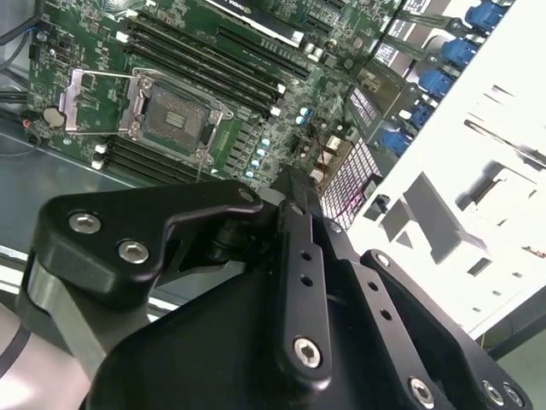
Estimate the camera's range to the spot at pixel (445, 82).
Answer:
19.1 cm
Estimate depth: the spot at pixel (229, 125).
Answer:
34.5 cm
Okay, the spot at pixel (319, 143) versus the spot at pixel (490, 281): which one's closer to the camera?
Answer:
the spot at pixel (319, 143)
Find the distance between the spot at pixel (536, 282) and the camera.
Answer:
46.7 cm
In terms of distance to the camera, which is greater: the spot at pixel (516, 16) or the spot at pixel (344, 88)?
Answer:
the spot at pixel (344, 88)
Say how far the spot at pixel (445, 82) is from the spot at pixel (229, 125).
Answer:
21.0 cm
